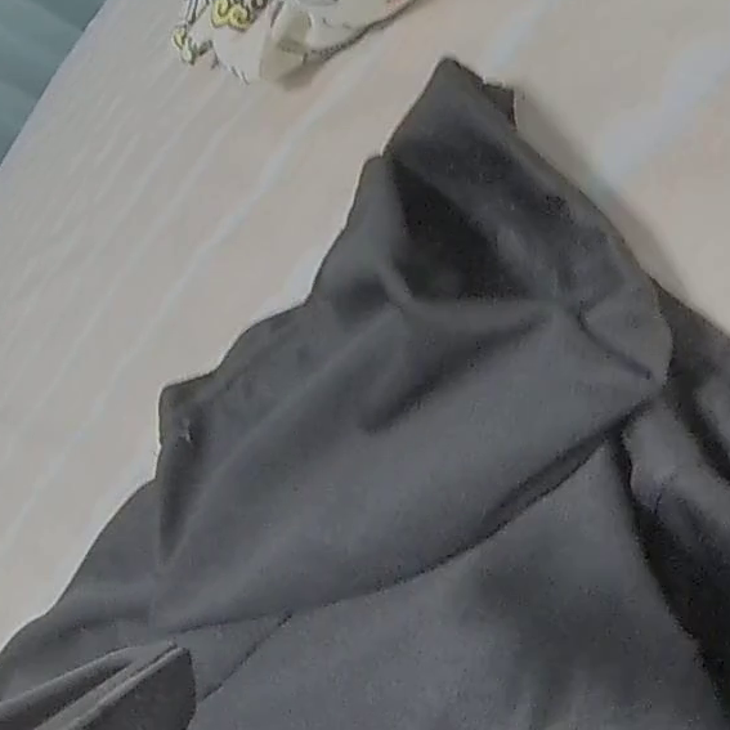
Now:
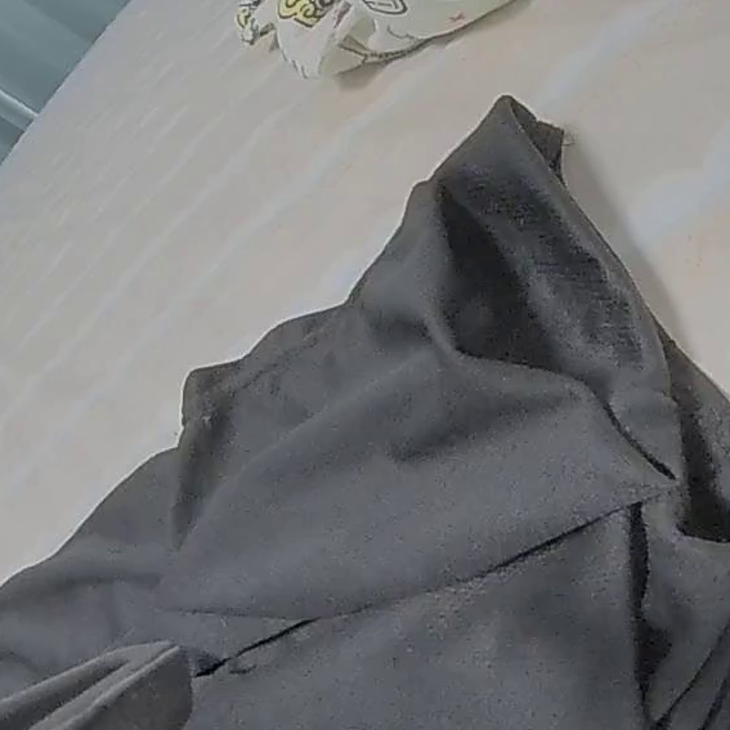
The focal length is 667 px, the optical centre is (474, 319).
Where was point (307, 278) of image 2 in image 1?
[271, 281]
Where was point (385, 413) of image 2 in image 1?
[363, 396]
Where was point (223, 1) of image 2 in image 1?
[161, 30]
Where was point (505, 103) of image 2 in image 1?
[448, 64]
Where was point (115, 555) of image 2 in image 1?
[111, 594]
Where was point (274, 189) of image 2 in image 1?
[231, 201]
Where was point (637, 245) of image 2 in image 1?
[604, 186]
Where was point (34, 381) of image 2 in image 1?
[16, 436]
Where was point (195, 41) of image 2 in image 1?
[139, 75]
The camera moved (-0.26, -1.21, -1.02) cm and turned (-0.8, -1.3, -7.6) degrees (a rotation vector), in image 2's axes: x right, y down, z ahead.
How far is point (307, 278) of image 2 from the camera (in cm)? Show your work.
Same point in image 1: (271, 281)
Lens distortion: small
Corrected for the turn = (271, 281) rotated by (0.8, 1.3, 7.6) degrees = (295, 247)
Disparity in y = 247 − 278 = -31 px
Pixels from centre = 247 − 319 = -72 px
Depth = (focal length × move down − pixels from centre × move ahead) ÷ disparity = (667 × (-1.21) − (-72) × (-1.02)) ÷ (-31) = (-807.07 − 73.44) ÷ (-31) = -880.51 ÷ (-31) = 28.4 cm
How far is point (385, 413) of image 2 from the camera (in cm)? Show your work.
Same point in image 1: (363, 396)
Lens distortion: small
Corrected for the turn = (363, 396) rotated by (0.8, 1.3, 7.6) degrees = (370, 372)
Disparity in y = 372 − 413 = -41 px
Pixels from centre = 372 − 319 = 53 px
Depth = (focal length × move down − pixels from centre × move ahead) ÷ disparity = (667 × (-1.21) − 53 × (-1.02)) ÷ (-41) = (-807.07 − (-54.06)) ÷ (-41) = -753.01 ÷ (-41) = 18.4 cm
